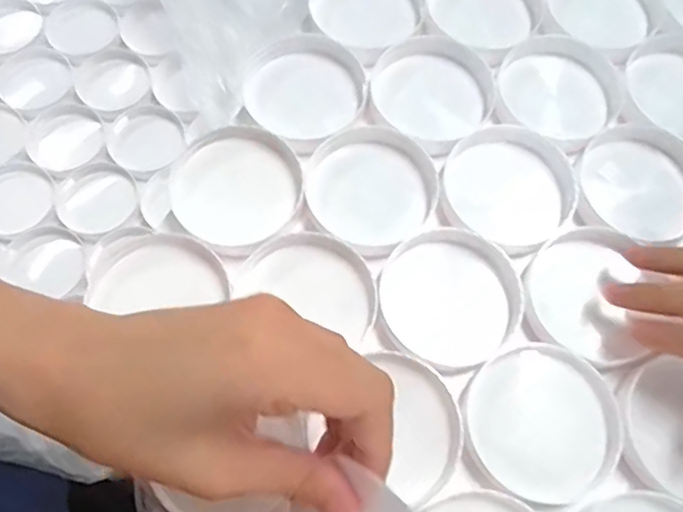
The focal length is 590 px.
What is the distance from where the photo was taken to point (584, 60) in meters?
0.386

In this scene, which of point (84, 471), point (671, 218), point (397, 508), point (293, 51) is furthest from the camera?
point (84, 471)

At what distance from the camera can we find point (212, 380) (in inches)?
7.46

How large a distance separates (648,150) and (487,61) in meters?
0.114

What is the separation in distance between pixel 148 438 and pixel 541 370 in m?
0.208

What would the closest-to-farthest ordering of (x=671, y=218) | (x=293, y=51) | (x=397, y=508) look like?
(x=397, y=508) < (x=671, y=218) < (x=293, y=51)

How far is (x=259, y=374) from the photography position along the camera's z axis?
0.185 metres

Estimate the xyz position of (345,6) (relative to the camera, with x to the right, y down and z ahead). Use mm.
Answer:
(3, -171, 409)

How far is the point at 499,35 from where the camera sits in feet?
1.308

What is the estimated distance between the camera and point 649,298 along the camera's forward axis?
1.015ft

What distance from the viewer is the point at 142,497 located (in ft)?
1.507

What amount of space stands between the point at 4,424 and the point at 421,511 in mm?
348

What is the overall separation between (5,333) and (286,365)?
118 mm

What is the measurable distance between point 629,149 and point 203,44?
0.450 metres

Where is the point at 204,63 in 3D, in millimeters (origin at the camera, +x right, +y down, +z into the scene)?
(-146, -206, 636)

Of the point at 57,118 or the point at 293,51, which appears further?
the point at 57,118

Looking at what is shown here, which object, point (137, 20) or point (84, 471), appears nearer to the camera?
point (84, 471)

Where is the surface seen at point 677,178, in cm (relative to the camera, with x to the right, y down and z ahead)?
(20.0, -4.6, 35.4)

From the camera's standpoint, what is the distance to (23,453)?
471mm

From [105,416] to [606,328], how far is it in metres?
0.251

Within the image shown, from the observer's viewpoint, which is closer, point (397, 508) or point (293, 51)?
point (397, 508)

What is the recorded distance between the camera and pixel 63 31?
0.654 m

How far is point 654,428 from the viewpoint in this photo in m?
0.309
